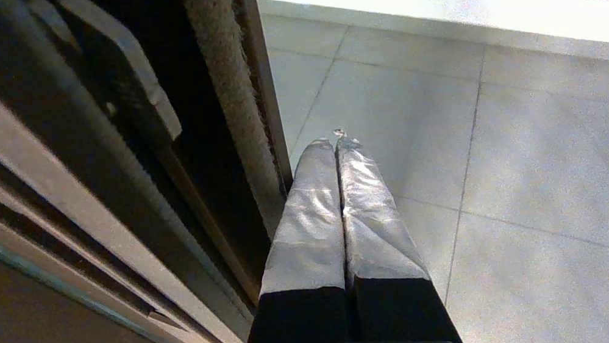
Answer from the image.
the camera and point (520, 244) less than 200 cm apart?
Yes.
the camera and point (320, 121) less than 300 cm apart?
Yes.
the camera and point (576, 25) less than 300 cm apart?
Yes.
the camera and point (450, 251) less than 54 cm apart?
No.
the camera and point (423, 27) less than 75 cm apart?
No.
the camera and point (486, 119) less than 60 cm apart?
No.
